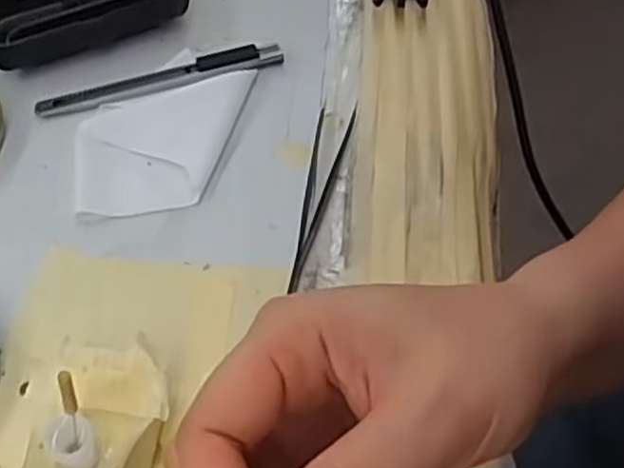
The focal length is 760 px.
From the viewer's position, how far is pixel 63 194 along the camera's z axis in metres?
0.343

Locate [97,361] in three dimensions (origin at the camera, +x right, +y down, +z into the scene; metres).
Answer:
(-0.073, 0.044, 0.257)

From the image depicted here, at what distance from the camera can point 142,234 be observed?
33.2cm

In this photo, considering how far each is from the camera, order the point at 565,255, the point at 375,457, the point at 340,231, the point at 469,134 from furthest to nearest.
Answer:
the point at 469,134, the point at 340,231, the point at 565,255, the point at 375,457

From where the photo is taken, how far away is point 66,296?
1.022 ft

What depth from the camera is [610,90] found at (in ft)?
4.943

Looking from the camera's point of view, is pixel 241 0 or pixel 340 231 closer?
pixel 340 231

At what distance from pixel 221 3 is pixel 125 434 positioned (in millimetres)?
275

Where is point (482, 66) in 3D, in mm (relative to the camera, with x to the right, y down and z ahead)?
(90, -89, 411)

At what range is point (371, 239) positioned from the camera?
0.329m

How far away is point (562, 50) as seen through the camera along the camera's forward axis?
1.452m

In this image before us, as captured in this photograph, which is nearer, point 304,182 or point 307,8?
point 304,182

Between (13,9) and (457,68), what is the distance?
238 mm

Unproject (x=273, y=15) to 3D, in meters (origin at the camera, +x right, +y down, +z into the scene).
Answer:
(-0.021, -0.120, 0.424)

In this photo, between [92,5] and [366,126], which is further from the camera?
[92,5]

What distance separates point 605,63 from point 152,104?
1.307 metres

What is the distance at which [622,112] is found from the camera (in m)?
1.533

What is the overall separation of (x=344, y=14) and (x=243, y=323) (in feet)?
0.668

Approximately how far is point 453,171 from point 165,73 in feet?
0.508

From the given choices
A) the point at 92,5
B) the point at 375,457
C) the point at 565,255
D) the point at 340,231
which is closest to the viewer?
the point at 375,457

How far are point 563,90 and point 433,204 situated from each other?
1241 millimetres

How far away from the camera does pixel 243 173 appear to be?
0.350m

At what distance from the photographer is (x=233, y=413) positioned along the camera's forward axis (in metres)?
0.192
